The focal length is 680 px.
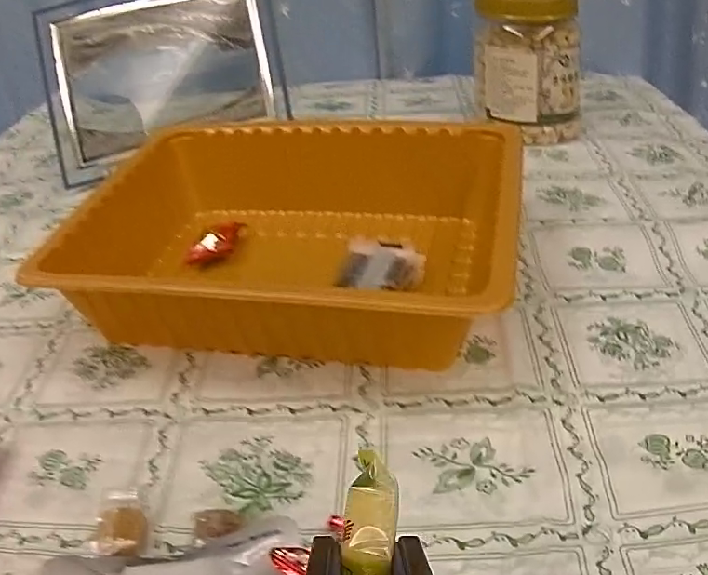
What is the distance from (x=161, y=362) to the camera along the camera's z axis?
38.8cm

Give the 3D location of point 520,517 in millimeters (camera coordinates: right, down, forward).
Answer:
(70, 95, 276)

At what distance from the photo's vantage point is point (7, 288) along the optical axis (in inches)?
18.74

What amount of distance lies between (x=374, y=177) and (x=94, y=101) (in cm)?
28.1

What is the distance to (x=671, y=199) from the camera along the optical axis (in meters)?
0.501

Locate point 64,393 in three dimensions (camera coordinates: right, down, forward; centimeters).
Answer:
(-16.6, 5.7, 37.2)

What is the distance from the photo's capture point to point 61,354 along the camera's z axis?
404 mm

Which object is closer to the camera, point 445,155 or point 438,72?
point 445,155

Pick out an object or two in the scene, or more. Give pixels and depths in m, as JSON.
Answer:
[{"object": "small yellow-green wrapped sweet", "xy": [368, 530], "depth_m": 0.132}]

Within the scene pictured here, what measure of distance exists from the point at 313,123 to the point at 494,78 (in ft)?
0.643

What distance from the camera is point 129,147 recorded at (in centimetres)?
60.2

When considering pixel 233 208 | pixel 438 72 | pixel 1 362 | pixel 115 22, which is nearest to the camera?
pixel 1 362

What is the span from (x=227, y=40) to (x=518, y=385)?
43.2 centimetres

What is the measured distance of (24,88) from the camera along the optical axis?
87.3cm

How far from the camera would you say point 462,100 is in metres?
0.734

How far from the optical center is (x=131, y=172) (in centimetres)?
46.5

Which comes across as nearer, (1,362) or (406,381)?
(406,381)

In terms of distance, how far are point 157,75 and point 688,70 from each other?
27.97 inches
